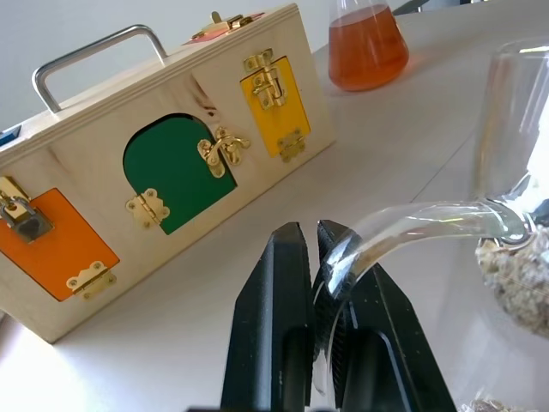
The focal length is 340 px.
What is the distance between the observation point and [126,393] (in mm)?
187

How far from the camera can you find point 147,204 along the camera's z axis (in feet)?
0.794

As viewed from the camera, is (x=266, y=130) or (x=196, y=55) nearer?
(x=196, y=55)

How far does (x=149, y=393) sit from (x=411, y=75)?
39.0 centimetres

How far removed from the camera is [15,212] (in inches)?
7.79

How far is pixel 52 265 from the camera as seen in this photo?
0.220 m

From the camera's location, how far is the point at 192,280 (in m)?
0.242

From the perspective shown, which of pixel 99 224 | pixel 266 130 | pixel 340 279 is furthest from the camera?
pixel 266 130

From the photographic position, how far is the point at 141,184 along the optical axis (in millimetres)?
236

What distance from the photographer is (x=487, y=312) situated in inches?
6.20

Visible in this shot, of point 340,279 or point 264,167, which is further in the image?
point 264,167

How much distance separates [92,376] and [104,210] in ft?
0.340

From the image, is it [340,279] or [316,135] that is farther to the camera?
[316,135]

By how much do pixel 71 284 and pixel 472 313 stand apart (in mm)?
243

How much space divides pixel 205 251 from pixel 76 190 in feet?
0.322

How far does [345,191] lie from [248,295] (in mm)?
202

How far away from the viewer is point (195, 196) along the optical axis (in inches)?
10.31

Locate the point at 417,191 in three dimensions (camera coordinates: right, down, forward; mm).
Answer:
(97, -12, 231)

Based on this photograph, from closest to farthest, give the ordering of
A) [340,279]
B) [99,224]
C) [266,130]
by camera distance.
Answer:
[340,279] → [99,224] → [266,130]

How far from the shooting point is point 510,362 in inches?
5.50

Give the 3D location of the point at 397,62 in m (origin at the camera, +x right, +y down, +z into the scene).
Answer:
(0.138, -0.166, 0.381)

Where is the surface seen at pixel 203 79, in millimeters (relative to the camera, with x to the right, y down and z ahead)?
(-50, -91, 238)
